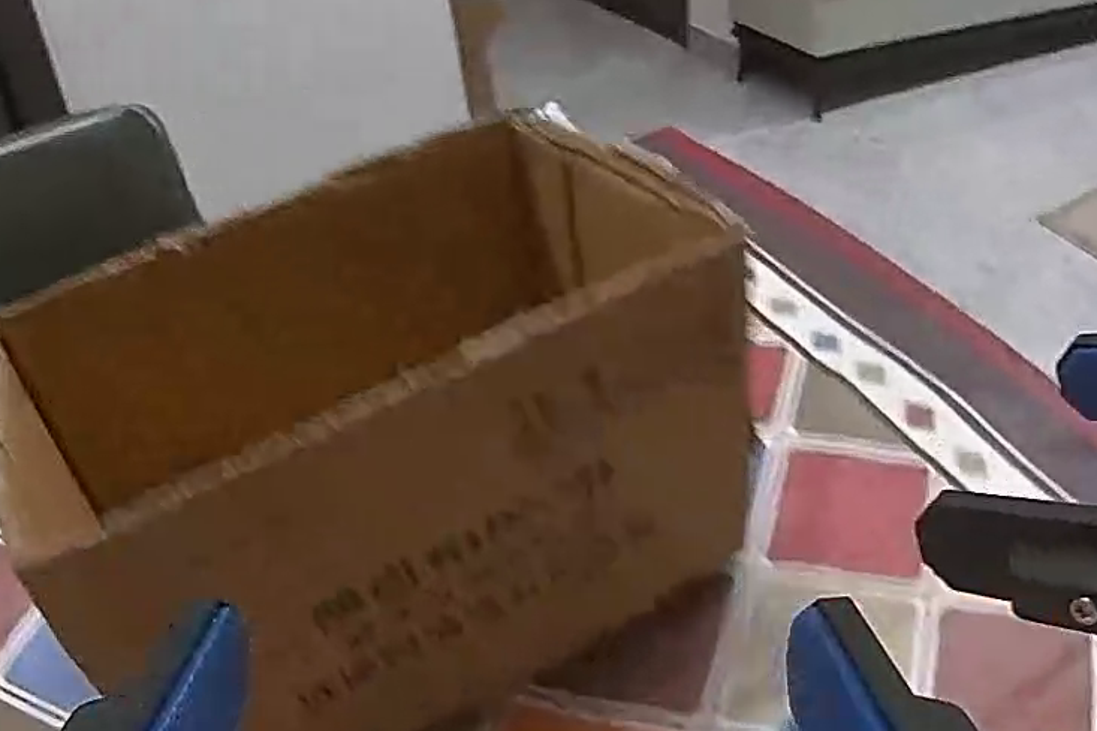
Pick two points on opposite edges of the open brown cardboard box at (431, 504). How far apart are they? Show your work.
Actual size ≈ 20.4 cm
Opposite edges: (274, 201), (525, 684)
Size in pixels = √((525 - 274)² + (684 - 201)²) = 544 px
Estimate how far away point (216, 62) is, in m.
1.234
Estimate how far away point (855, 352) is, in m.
0.453
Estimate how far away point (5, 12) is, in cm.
105.2
